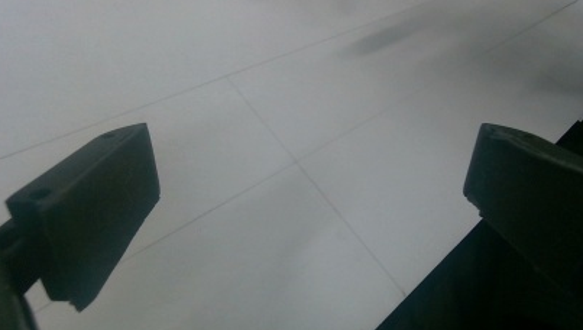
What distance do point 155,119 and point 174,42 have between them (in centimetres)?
8.1

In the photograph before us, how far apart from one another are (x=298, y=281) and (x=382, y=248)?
0.194ft

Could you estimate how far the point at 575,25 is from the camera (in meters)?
0.413

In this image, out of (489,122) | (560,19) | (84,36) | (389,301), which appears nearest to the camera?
(389,301)

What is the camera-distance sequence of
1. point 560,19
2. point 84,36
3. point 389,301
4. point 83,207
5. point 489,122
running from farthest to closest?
point 560,19 > point 489,122 > point 84,36 > point 389,301 > point 83,207

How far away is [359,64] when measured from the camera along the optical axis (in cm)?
28.8

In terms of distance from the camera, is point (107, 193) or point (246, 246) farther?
point (246, 246)

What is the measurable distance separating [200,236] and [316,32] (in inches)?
8.65

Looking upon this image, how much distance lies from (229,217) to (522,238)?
0.493ft

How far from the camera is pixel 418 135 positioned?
25.5 cm

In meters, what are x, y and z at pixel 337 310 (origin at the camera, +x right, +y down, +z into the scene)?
(0.026, 0.081, 0.174)

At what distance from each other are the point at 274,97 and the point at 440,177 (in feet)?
0.464

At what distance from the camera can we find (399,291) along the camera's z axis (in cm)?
18.7

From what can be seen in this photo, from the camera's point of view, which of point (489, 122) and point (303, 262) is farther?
point (489, 122)

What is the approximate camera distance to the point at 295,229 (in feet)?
0.638

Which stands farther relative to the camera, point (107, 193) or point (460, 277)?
point (460, 277)

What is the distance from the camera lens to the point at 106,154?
0.226 ft

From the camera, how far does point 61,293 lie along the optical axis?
5.8 centimetres

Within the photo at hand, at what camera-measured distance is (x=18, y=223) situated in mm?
54

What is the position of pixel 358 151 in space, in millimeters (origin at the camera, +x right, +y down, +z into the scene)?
(50, -10, 235)

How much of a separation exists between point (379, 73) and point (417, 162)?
0.314 feet

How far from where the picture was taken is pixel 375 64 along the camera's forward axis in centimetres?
29.2

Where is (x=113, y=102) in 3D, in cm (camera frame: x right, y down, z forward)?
(-12.4, -4.4, 21.7)
